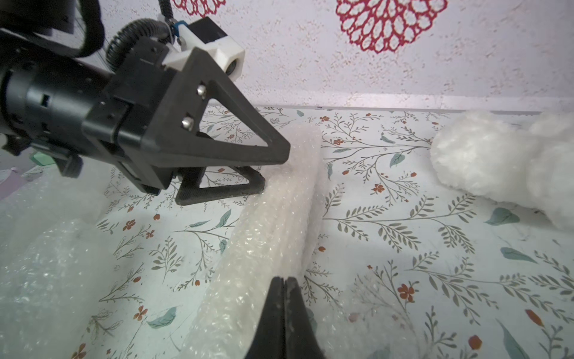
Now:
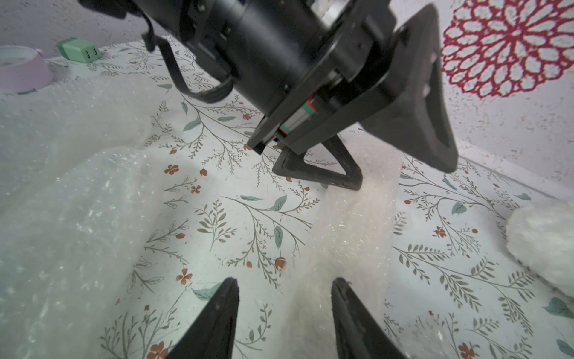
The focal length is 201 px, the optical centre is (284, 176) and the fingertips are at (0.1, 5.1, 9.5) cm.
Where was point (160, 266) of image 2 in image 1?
[120, 312]
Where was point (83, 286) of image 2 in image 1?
[25, 346]
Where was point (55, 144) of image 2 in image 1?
[12, 240]
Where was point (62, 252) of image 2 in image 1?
[2, 324]
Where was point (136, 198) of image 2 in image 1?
[69, 260]
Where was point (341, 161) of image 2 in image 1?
[240, 173]
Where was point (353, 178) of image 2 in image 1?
[252, 184]
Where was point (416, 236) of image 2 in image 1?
[354, 201]
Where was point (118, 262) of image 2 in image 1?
[60, 318]
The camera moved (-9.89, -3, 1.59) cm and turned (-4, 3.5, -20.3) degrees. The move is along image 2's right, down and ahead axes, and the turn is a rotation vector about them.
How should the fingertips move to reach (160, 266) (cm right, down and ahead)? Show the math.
Match in image 1: (120, 312)
Lens distortion: small
Without the rotation = (120, 312) rotated by (4, -3.5, 20.3) degrees = (68, 232)
Disparity in x = 68 - 160 = -92 px
Pixels from centre = 68 - 284 = -216 px
Depth = (focal length × move right - pixels from centre × move ahead) / disparity = (201 × (-9.89) - (-216) × 1.59) / (-92) = (-1987.89 - (-343.44)) / (-92) = -1644.45 / (-92) = 17.9 cm
Right of the camera ≈ -11.1 cm
Down from the camera ≈ 7.5 cm
Offset = (right, down, depth) - fingertips = (-11.1, 7.5, 17.9) - (0.1, 5.1, 9.5) = (-11.2, 2.4, 8.4) cm
Between the fingers? no
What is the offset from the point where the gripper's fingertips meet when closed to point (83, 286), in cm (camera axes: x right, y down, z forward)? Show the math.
Match in image 1: (25, 346)
Lens distortion: small
Without the rotation = (25, 346) rotated by (4, -3.5, 20.3) degrees = (-43, 233)
Disparity in x = -43 - 83 = -126 px
Pixels from centre = -43 - 284 = -327 px
Depth = (focal length × move right - pixels from centre × move ahead) / disparity = (201 × (-9.89) - (-327) × 1.59) / (-126) = (-1987.89 - (-519.93)) / (-126) = -1467.96 / (-126) = 11.7 cm
Right of the camera ≈ -11.7 cm
Down from the camera ≈ 6.0 cm
Offset = (right, down, depth) - fingertips = (-11.7, 6.0, 11.7) - (0.1, 5.1, 9.5) = (-11.8, 0.9, 2.2) cm
Between the fingers? no
